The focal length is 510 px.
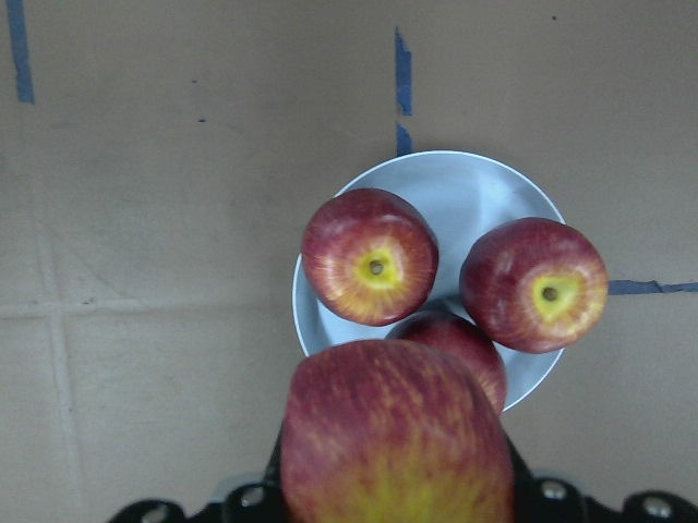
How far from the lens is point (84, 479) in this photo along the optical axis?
1.181 ft

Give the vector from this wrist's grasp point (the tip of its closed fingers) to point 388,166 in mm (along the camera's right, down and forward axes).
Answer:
(11, -117, 150)

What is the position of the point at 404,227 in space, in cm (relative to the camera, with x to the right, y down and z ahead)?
(2.8, -1.9, 26.5)

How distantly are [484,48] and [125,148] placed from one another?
0.235 meters

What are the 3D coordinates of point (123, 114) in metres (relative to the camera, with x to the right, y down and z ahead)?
(-0.142, -0.093, 0.318)

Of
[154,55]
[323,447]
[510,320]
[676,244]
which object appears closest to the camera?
[323,447]

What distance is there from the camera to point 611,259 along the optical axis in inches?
13.50

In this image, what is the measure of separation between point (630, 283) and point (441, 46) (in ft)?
0.671

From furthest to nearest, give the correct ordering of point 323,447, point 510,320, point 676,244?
point 676,244 > point 510,320 > point 323,447

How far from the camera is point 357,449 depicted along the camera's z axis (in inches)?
4.58

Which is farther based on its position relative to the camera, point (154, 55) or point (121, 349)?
point (121, 349)

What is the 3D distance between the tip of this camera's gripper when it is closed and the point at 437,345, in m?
0.135

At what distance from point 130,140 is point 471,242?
229 millimetres

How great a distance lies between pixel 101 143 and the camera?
12.61 inches

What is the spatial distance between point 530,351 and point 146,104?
0.275 metres

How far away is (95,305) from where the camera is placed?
338mm

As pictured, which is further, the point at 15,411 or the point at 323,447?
the point at 15,411

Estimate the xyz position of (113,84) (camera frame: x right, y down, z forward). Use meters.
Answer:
(-0.147, -0.111, 0.314)

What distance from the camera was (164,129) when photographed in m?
0.320

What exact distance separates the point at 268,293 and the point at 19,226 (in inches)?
6.58

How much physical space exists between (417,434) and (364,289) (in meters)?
0.152

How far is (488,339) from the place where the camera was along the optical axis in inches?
11.67

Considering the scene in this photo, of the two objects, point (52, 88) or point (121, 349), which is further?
point (121, 349)

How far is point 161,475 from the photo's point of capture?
361 millimetres

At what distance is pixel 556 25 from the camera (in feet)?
1.036

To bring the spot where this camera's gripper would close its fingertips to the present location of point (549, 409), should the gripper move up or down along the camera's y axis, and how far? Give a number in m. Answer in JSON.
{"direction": "down", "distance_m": 0.047}

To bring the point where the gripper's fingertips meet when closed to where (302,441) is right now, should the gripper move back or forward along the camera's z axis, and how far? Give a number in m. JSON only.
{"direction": "back", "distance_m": 0.036}
